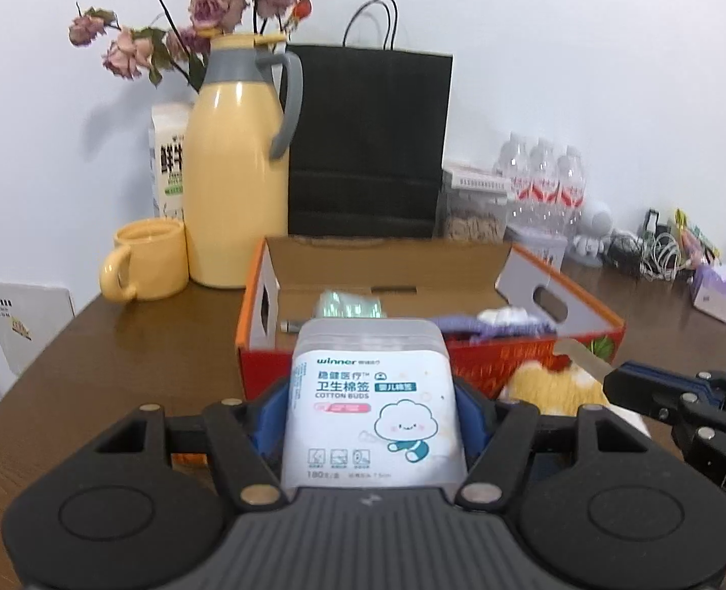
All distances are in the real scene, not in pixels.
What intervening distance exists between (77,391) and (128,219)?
531mm

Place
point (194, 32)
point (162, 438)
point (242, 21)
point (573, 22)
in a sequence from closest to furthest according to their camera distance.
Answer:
point (162, 438) → point (194, 32) → point (242, 21) → point (573, 22)

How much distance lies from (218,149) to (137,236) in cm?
17.0

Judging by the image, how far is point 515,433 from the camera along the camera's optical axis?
8.1 centimetres

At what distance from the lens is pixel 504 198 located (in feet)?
1.772

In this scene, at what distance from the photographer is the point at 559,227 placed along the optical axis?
0.663 metres

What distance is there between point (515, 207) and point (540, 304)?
29.2 centimetres

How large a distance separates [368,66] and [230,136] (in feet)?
0.815

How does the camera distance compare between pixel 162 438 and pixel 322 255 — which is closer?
pixel 162 438

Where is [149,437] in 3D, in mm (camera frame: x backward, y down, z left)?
(-76, 34, 51)

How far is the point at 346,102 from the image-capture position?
1.679 feet

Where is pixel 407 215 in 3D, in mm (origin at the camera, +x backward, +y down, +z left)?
(-581, -125, -69)

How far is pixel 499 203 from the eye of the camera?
0.548 metres

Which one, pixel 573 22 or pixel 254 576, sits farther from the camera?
pixel 573 22

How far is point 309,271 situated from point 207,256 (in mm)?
129

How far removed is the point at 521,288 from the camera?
0.457 metres

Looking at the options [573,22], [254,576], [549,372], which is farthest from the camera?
[573,22]

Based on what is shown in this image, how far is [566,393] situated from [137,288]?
0.460 metres

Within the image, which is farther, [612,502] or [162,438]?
[162,438]

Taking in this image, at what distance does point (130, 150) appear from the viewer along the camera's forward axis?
2.002 ft

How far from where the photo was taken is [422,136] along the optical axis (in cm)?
52.7

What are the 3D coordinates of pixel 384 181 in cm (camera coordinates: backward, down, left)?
(-55.8, -17.3, -3.2)

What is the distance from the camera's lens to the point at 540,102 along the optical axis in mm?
604
